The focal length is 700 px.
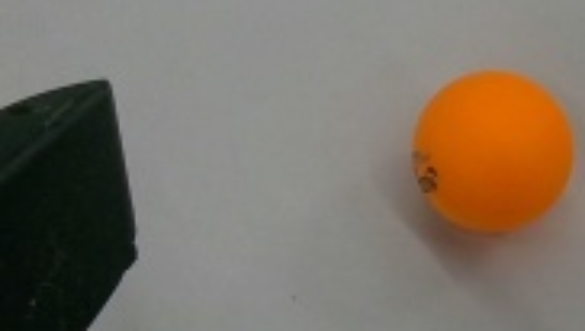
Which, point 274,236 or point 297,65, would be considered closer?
point 274,236

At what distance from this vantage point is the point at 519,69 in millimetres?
201

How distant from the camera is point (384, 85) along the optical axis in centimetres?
20.7

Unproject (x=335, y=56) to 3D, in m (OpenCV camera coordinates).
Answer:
(0.014, -0.034, 0.214)

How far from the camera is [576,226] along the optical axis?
179mm

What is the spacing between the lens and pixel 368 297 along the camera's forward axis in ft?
0.599

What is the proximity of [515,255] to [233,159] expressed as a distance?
0.274ft

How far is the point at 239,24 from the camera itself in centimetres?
22.5

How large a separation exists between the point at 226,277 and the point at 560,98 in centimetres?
10.6

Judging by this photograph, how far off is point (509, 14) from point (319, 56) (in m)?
0.061

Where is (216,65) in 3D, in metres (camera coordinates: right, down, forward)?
(-0.022, -0.031, 0.220)

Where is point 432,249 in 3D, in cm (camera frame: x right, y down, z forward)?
(3.7, 2.2, 18.4)

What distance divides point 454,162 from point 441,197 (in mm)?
10

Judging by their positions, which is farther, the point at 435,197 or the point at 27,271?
the point at 435,197

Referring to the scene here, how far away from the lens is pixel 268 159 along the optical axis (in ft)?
0.670

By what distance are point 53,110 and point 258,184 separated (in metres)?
0.118

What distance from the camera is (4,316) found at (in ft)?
0.238

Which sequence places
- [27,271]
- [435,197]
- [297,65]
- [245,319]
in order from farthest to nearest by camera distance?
[297,65] > [245,319] > [435,197] > [27,271]

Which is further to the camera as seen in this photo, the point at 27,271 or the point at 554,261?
the point at 554,261

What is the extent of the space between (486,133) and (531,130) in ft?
0.035

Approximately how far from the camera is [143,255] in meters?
0.199

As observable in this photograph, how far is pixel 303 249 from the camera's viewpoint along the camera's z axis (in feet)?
0.627

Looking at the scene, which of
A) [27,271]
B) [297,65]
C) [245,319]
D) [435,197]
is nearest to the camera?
[27,271]
